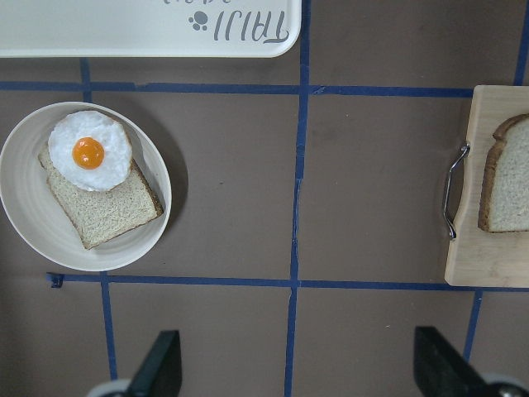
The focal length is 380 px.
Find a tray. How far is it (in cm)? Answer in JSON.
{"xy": [88, 28], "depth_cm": 41.2}
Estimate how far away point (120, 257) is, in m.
0.47
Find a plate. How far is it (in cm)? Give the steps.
Location: (37, 217)
Opposite edges: (85, 103), (85, 270)
Size in the image = 270 - 103 = 167 px
True size ≈ 19.9 cm
Distance = focal length * true size / size in the image = 380 * 19.9 / 167 = 45.3 cm
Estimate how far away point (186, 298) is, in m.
0.50
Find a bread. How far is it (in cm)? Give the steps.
Location: (504, 204)
Opposite edges: (503, 122), (503, 231)
Size in the image = 231 - 122 = 109 px
True size ≈ 12.5 cm
Distance = focal length * true size / size in the image = 380 * 12.5 / 109 = 43.6 cm
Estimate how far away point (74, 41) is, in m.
0.42
